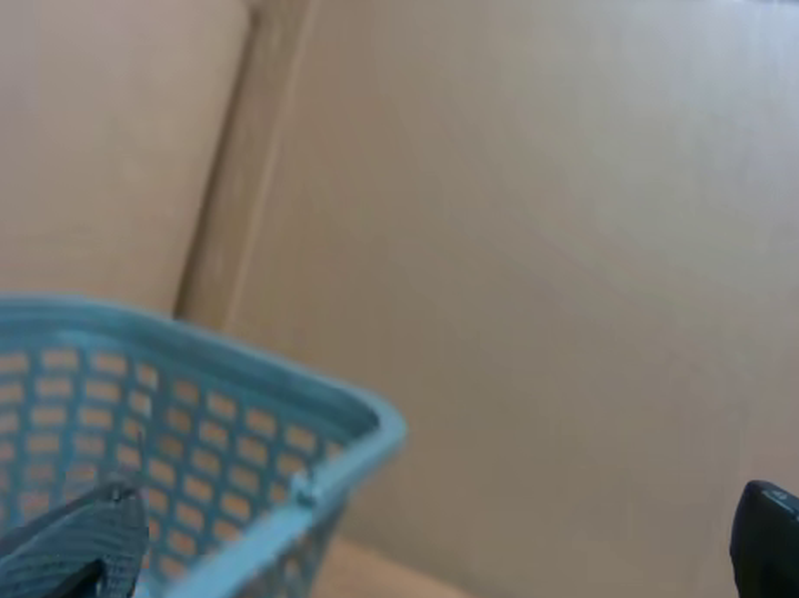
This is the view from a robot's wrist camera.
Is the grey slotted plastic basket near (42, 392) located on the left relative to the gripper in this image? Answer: yes
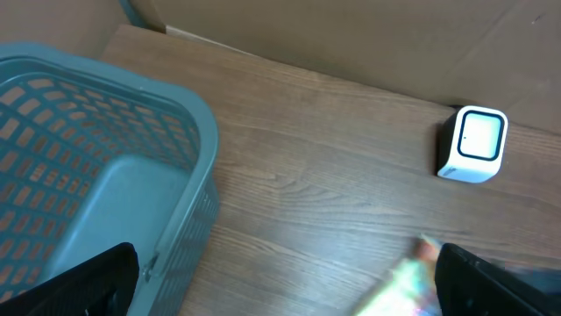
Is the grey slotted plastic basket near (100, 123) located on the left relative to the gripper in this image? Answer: yes
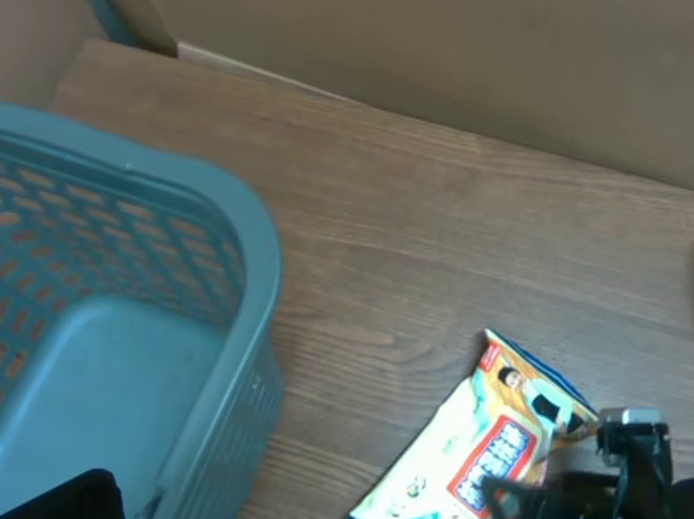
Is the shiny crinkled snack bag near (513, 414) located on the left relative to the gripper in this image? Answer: no
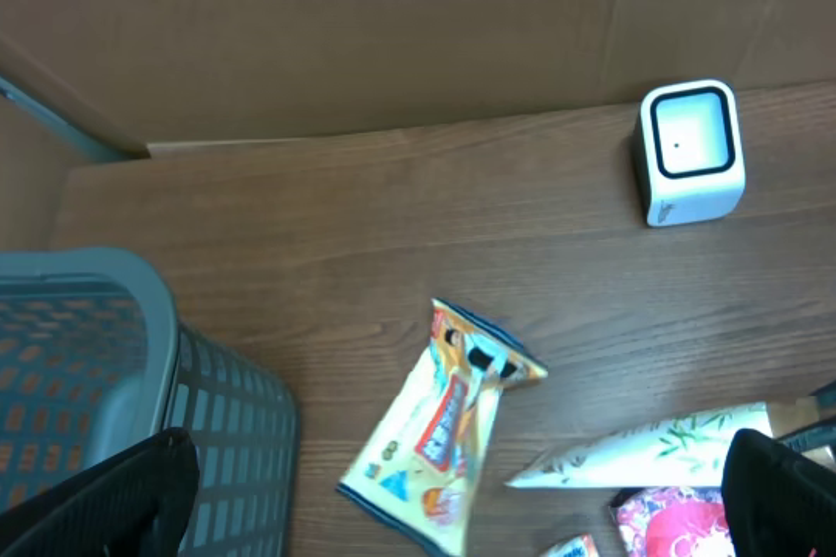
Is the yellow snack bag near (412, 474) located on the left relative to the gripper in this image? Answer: yes
